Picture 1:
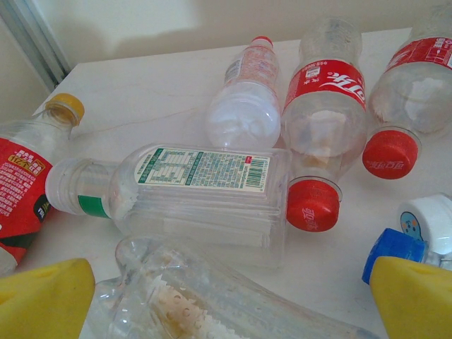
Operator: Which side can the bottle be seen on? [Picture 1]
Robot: right
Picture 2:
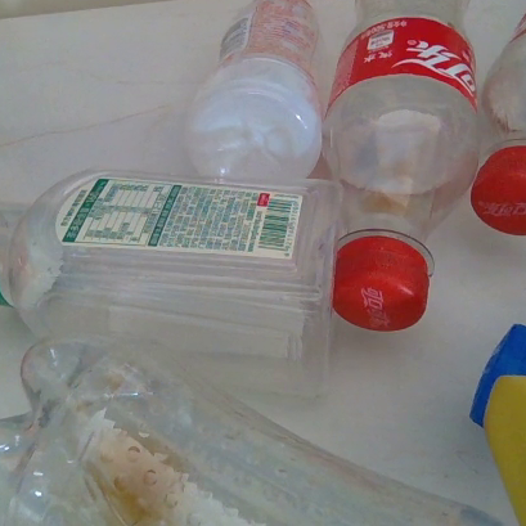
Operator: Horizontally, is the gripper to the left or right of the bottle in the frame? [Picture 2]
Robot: left
